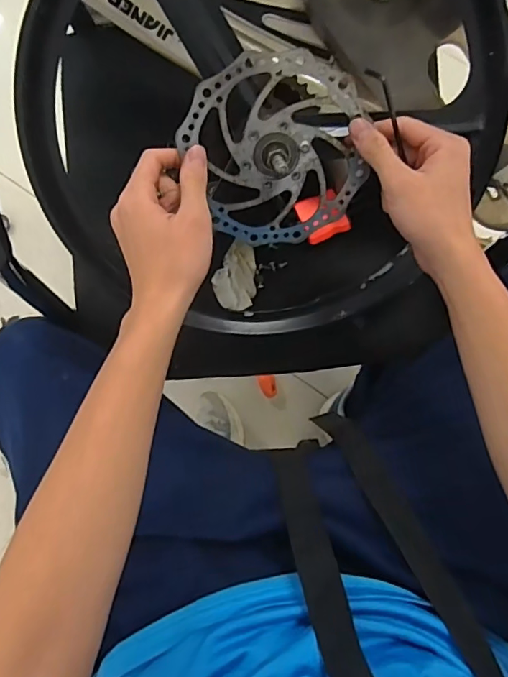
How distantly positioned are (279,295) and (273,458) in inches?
7.71

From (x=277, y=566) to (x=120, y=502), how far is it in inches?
7.54

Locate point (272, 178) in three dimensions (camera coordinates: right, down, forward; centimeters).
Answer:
(1.5, -13.1, 39.7)

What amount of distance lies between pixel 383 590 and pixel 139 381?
0.266 meters

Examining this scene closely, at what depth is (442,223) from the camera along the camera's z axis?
35.7 centimetres

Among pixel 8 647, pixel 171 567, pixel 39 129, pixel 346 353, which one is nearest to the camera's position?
pixel 8 647

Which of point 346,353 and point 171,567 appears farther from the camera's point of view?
point 346,353

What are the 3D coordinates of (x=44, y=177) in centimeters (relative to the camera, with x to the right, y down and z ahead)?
(-18.4, -14.2, 42.0)

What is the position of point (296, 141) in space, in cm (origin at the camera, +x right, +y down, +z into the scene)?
(3.3, -15.5, 37.9)

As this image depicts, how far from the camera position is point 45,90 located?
0.386 metres

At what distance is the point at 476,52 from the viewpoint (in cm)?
40.1

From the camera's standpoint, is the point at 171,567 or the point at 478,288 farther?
the point at 171,567

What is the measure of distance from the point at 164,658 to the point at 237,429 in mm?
519

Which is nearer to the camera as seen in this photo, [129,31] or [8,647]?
[8,647]

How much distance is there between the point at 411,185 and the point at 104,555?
0.320 meters

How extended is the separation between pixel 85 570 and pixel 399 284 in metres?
0.380

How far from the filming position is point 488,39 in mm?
390

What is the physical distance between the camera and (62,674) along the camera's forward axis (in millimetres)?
280

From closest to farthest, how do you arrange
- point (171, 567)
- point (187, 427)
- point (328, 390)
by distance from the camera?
point (171, 567)
point (187, 427)
point (328, 390)

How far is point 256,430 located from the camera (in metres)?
0.979

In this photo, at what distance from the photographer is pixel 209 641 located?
1.318 ft

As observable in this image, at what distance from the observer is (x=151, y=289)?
1.161 feet

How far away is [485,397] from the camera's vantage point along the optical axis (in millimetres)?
369
